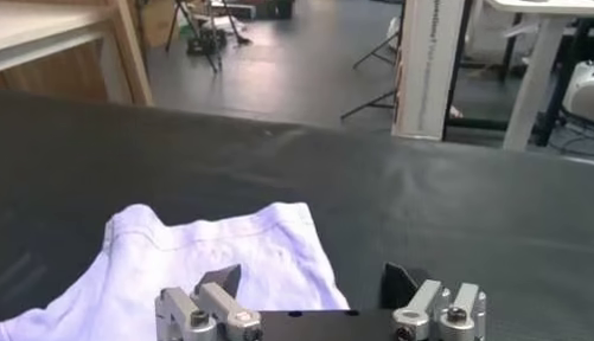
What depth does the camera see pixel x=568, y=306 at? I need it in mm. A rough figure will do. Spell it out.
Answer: two hundred two millimetres
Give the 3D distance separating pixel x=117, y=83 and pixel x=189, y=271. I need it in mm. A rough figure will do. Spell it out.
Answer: nine hundred eighty-eight millimetres
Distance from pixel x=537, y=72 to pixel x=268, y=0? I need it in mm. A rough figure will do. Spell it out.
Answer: four thousand one hundred fifty-four millimetres
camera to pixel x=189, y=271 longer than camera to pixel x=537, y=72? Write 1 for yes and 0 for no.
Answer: 0
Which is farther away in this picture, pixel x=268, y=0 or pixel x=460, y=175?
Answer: pixel x=268, y=0
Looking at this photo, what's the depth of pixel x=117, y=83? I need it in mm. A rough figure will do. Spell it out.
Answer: one thousand eighty-four millimetres
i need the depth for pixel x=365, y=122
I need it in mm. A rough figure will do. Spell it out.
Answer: two thousand three hundred nine millimetres
